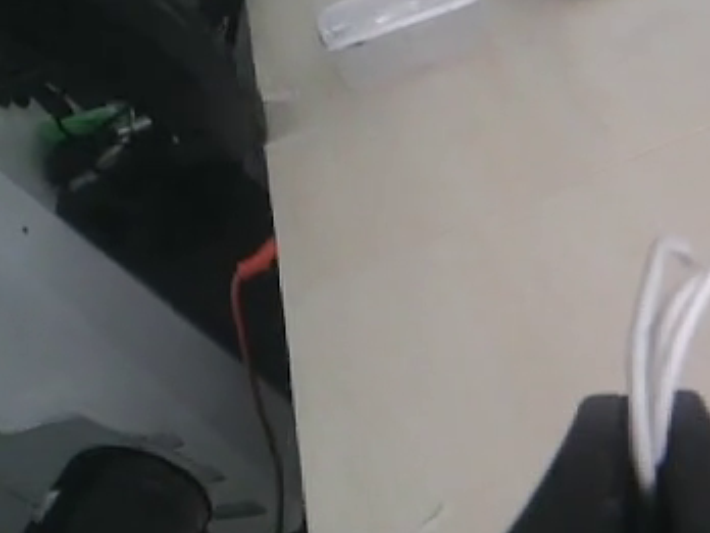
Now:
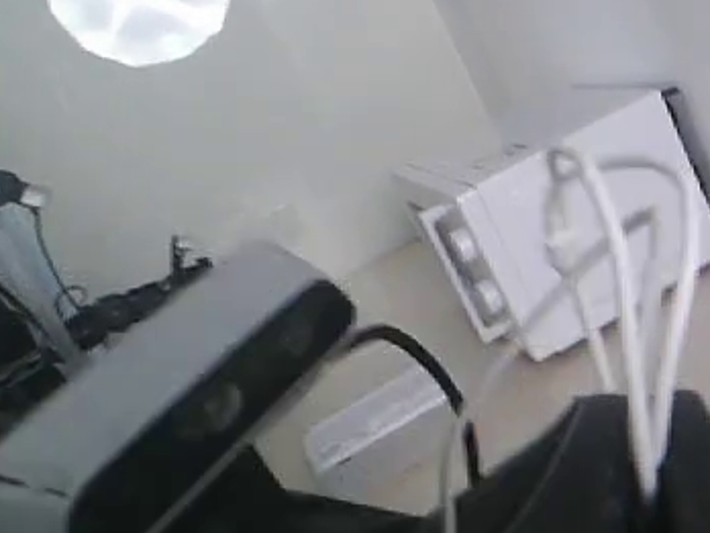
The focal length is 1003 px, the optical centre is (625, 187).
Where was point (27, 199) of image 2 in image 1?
out of view
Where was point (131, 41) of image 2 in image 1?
out of view
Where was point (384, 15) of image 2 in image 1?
out of view
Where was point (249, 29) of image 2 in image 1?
out of view
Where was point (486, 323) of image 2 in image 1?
out of view
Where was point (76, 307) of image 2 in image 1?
out of view
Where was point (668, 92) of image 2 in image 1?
out of view
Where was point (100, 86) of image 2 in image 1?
out of view
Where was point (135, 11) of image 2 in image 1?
out of view
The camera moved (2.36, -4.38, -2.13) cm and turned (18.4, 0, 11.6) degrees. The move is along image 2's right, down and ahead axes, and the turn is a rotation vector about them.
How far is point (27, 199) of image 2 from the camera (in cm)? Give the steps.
Same point in image 1: out of view, so can't triangulate
Estimated depth ≈ 122.4 cm
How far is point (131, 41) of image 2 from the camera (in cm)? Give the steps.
Same point in image 1: out of view, so can't triangulate
Estimated depth ≈ 197.2 cm
